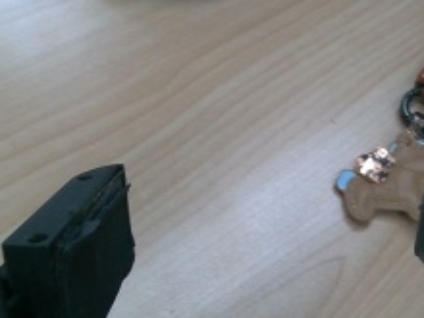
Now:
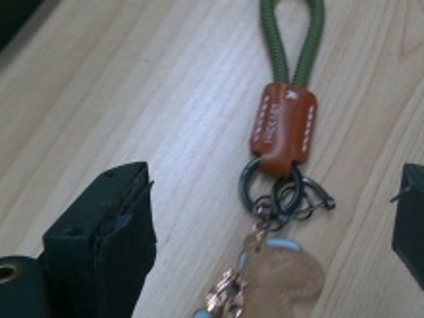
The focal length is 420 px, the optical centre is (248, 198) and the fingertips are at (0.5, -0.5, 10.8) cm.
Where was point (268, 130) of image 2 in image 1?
out of view
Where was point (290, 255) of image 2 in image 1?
out of view
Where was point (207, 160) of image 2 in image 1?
[377, 83]
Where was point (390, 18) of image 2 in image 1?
out of view
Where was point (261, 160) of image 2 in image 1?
[423, 90]
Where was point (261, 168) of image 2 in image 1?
[422, 96]
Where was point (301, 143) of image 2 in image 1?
out of view
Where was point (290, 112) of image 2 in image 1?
out of view
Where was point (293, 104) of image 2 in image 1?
out of view
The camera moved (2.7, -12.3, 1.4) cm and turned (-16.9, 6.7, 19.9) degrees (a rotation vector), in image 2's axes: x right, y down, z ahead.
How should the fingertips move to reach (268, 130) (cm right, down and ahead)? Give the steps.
Match in image 1: out of view, so can't triangulate
Estimated depth ≈ 17.8 cm
Right of the camera = (x − centre x) × depth / focal length = (268 − 248) × 17.8 / 420 = 0.8 cm
Down from the camera = (y − centre y) × depth / focal length = (130 − 198) × 17.8 / 420 = -2.9 cm
From the fingertips = (right, down, depth) − fingertips = (0.8, -2.9, 17.8) − (0.5, -0.5, 10.8) = (0.3, -2.4, 7.0) cm
Between the fingers? no
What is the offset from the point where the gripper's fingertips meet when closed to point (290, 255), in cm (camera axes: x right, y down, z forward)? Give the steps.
Match in image 1: out of view, so can't triangulate
Estimated depth ≈ 16.9 cm
Right of the camera = (x − centre x) × depth / focal length = (290 − 248) × 16.9 / 420 = 1.7 cm
Down from the camera = (y − centre y) × depth / focal length = (255 − 198) × 16.9 / 420 = 2.3 cm
From the fingertips = (right, down, depth) − fingertips = (1.7, 2.3, 16.9) − (0.5, -0.5, 10.8) = (1.2, 2.8, 6.1) cm
Between the fingers? no
